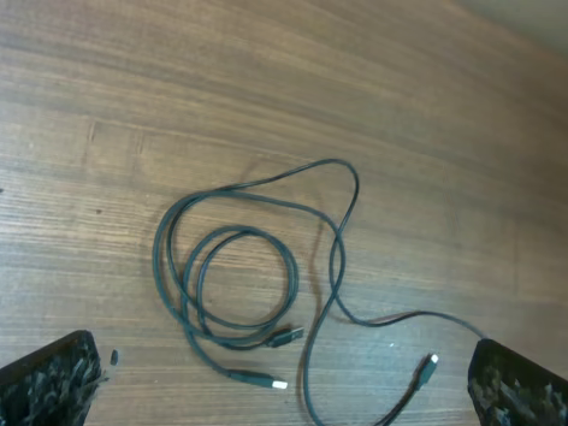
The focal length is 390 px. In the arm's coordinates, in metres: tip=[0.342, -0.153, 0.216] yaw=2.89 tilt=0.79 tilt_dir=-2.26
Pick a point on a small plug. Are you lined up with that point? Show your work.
Small plug: pixel (284, 336)
Where the gripper would land if it went straight down: (168, 326)
Error right in the picture ≈ 0.094 m
Error up in the picture ≈ -0.007 m
Picture right, in the arm's axes = (cos(yaw), sin(yaw)) = (cos(2.89), sin(2.89)) = (-0.969, 0.249)
Picture up, in the arm's axes = (-sin(yaw), cos(yaw)) = (-0.249, -0.969)
Move = error right · picture right + error up · picture up = 0.094 · (-0.969, 0.249) + (-0.007) · (-0.249, -0.969) = (-0.089, 0.030) m
Target = tip + move = (0.342, -0.153) + (-0.089, 0.030) = (0.253, -0.123) m
Distance to move = √((-0.089)² + 0.030²) = 0.094 m
Lined up (within 0.02 m)? 0.094 ≥ 0.02, so no
